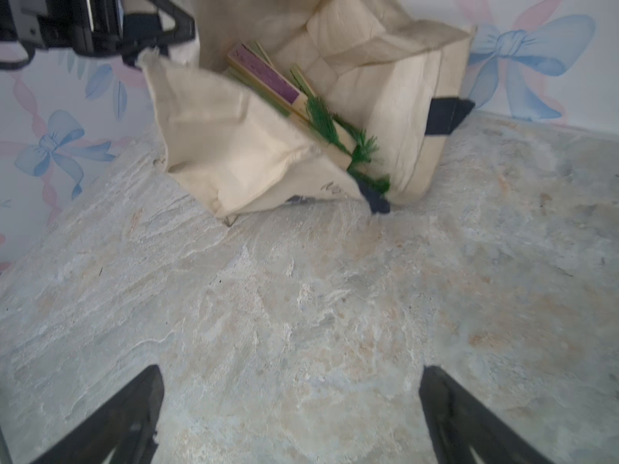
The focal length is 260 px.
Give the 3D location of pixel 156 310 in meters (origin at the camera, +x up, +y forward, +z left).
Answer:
(-0.107, 0.372, 0.224)

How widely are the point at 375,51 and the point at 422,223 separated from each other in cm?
21.0

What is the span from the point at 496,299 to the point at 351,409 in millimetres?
187

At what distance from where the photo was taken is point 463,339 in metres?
0.273

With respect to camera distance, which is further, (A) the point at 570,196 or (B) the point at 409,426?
(A) the point at 570,196

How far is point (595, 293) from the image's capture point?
26.8 cm

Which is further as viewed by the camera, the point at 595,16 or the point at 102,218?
the point at 102,218

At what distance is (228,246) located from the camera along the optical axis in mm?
395

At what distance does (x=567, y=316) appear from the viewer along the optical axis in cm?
26.3

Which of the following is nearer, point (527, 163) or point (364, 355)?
point (364, 355)

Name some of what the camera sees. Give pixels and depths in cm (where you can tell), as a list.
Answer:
- green tassel (328, 124)
- slim closed folding fans (264, 78): 29.4 cm

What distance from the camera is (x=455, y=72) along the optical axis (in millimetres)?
282

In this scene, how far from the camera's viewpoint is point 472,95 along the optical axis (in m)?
0.408

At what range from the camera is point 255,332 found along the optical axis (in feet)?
1.066

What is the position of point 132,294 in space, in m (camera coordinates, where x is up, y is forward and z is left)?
(-0.091, 0.396, 0.276)

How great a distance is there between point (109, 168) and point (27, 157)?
0.143 metres

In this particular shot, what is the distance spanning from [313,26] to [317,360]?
1.289 ft

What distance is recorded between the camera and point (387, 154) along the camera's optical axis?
1.123ft
